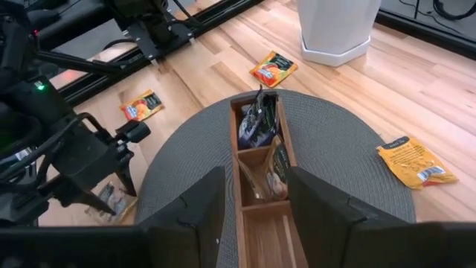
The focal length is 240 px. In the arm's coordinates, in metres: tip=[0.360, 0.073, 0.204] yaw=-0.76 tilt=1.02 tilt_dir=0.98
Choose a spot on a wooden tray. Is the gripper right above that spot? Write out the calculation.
Wooden tray: at (270, 248)
Spot straight below the gripper: (291, 259)
Error right in the picture ≈ -0.024 m
Error up in the picture ≈ 0.012 m
Picture right, in the arm's axes = (cos(yaw), sin(yaw)) = (cos(-0.76), sin(-0.76)) = (0.725, -0.689)
Picture up, in the arm's axes = (-sin(yaw), cos(yaw)) = (0.689, 0.725)
Move = error right * picture right + error up * picture up = -0.024 * (0.725, -0.689) + 0.012 * (0.689, 0.725) = (-0.009, 0.025) m
New position = tip + move = (0.360, 0.073) + (-0.009, 0.025) = (0.351, 0.098) m
Length of the move = sqrt((-0.009)^2 + 0.025^2) = 0.027 m
Lined up (within 0.02 m)? 0.027 >= 0.02, so no
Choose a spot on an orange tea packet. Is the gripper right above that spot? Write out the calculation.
Orange tea packet: at (417, 167)
Spot straight below the gripper: (291, 259)
Error right in the picture ≈ 0.164 m
Error up in the picture ≈ 0.095 m
Picture right, in the arm's axes = (cos(yaw), sin(yaw)) = (cos(-0.76), sin(-0.76)) = (0.725, -0.689)
Picture up, in the arm's axes = (-sin(yaw), cos(yaw)) = (0.689, 0.725)
Move = error right * picture right + error up * picture up = 0.164 * (0.725, -0.689) + 0.095 * (0.689, 0.725) = (0.184, -0.044) m
New position = tip + move = (0.360, 0.073) + (0.184, -0.044) = (0.544, 0.029) m
Length of the move = sqrt(0.184^2 + (-0.044)^2) = 0.189 m
Lined up (within 0.02 m)? 0.189 >= 0.02, so no
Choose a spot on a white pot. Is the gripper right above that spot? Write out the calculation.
White pot: at (336, 21)
Spot straight below the gripper: (291, 259)
Error right in the picture ≈ 0.116 m
Error up in the picture ≈ 0.320 m
Picture right, in the arm's axes = (cos(yaw), sin(yaw)) = (cos(-0.76), sin(-0.76)) = (0.725, -0.689)
Picture up, in the arm's axes = (-sin(yaw), cos(yaw)) = (0.689, 0.725)
Move = error right * picture right + error up * picture up = 0.116 * (0.725, -0.689) + 0.320 * (0.689, 0.725) = (0.305, 0.152) m
New position = tip + move = (0.360, 0.073) + (0.305, 0.152) = (0.665, 0.225) m
Length of the move = sqrt(0.305^2 + 0.152^2) = 0.341 m
Lined up (within 0.02 m)? 0.341 >= 0.02, so no
